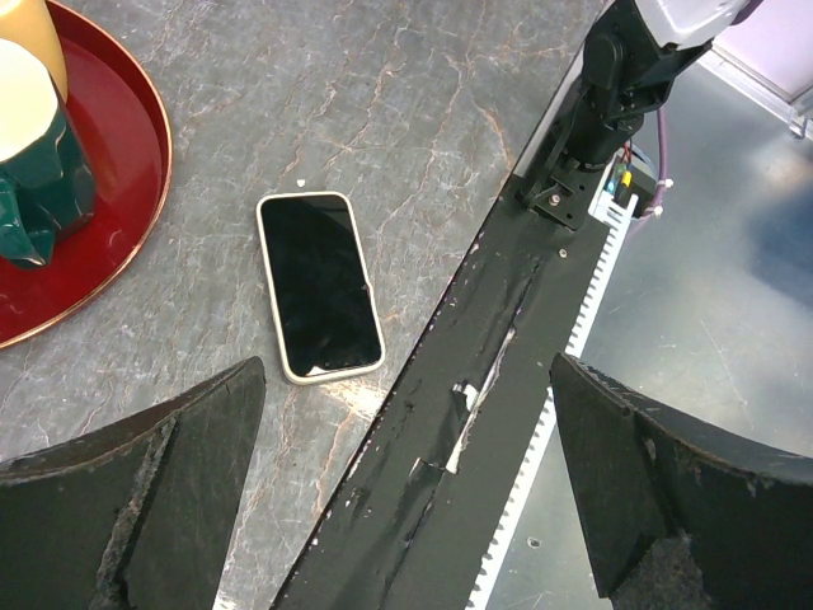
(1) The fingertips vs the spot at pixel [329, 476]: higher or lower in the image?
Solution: In the image, the fingertips appear higher than the spot at pixel [329, 476].
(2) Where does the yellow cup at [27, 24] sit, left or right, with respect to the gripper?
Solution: I'm going with left.
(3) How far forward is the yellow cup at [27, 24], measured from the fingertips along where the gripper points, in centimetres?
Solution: Approximately 23.8 centimetres.
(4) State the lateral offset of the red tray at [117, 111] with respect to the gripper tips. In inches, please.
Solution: Probably 9.0 inches left.
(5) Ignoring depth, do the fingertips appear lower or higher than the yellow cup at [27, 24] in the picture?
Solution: The fingertips are lower in the picture.
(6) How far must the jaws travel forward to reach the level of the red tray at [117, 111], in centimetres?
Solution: 28.2 centimetres along the approach axis.
